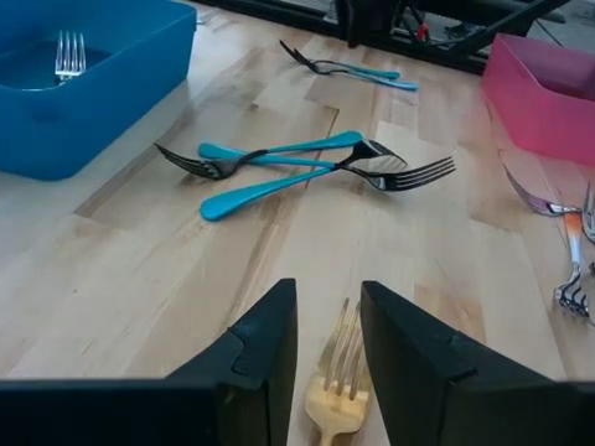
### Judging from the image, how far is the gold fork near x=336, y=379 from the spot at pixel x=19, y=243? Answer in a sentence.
The distance separating the gold fork near x=336, y=379 and the spot at pixel x=19, y=243 is roughly 19.1 cm.

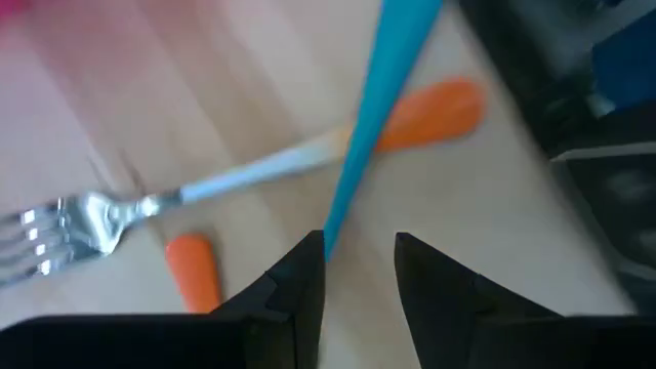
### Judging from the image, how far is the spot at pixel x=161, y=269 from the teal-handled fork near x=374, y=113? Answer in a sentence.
The distance separating the spot at pixel x=161, y=269 and the teal-handled fork near x=374, y=113 is roughly 10.2 cm.

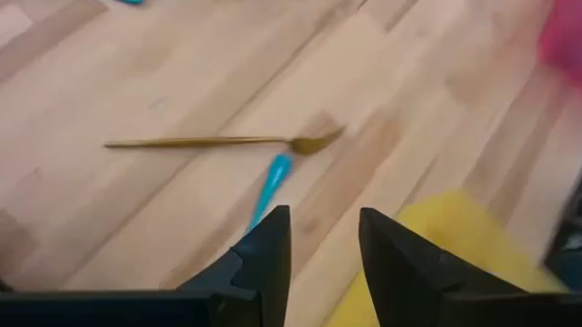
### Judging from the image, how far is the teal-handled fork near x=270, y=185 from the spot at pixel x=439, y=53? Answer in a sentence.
The distance separating the teal-handled fork near x=270, y=185 and the spot at pixel x=439, y=53 is roughly 26.8 cm.

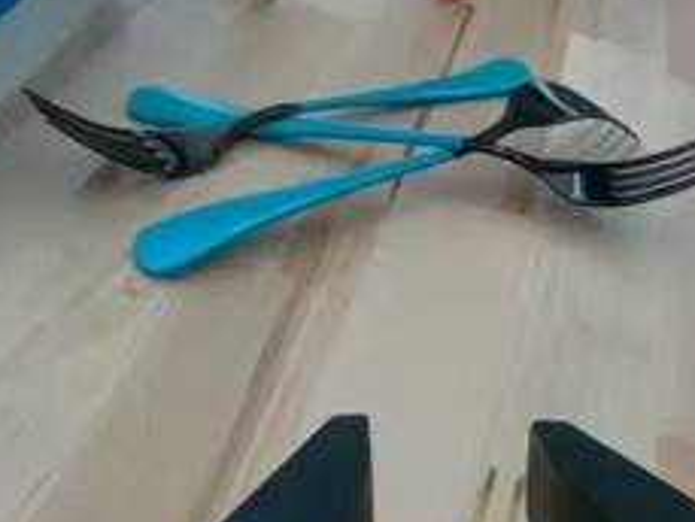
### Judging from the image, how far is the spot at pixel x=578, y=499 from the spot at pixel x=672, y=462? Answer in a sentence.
The distance separating the spot at pixel x=578, y=499 and the spot at pixel x=672, y=462 is roughly 17.5 cm.

